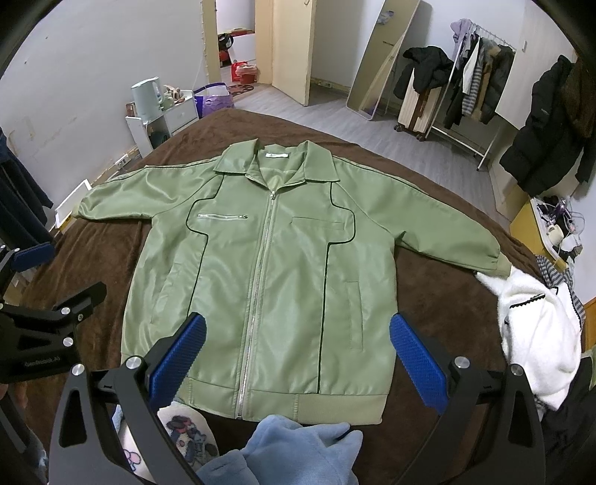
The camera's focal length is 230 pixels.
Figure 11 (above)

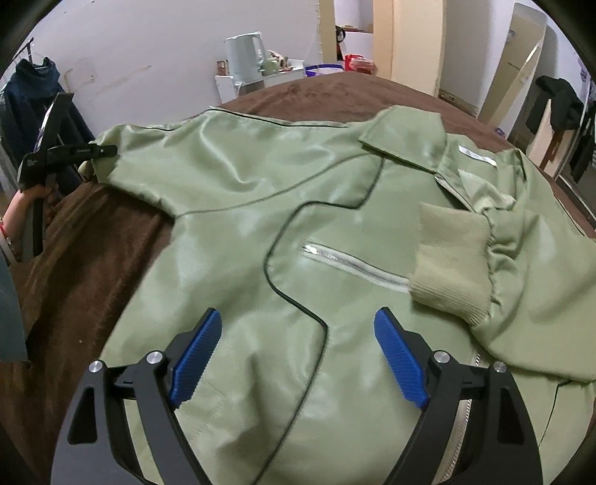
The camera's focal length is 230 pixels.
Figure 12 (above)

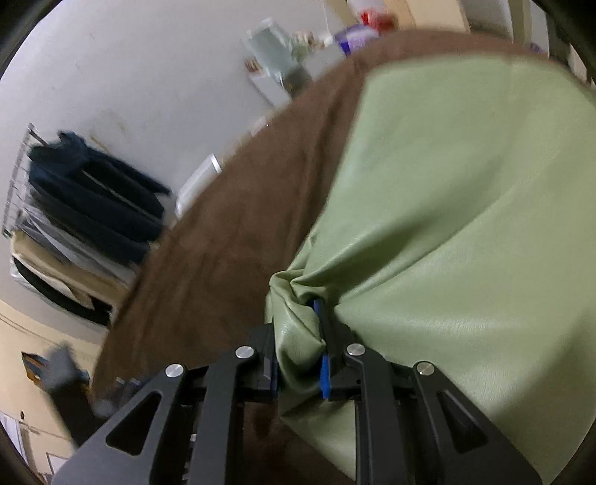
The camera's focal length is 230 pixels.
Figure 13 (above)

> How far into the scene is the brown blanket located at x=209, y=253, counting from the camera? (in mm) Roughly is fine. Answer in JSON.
{"estimate_mm": 281}
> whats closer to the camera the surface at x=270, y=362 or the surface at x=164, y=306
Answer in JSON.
{"estimate": "surface at x=270, y=362"}
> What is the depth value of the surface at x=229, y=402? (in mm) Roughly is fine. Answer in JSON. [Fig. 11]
{"estimate_mm": 300}
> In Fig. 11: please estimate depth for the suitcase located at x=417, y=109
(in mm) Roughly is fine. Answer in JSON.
{"estimate_mm": 1385}
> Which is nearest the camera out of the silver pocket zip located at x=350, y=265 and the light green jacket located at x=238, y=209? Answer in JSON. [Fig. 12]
{"estimate": "silver pocket zip"}
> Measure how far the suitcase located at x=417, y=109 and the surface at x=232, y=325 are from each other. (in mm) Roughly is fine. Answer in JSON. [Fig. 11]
{"estimate_mm": 1925}
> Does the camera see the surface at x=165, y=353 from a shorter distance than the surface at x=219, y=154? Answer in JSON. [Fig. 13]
{"estimate": true}
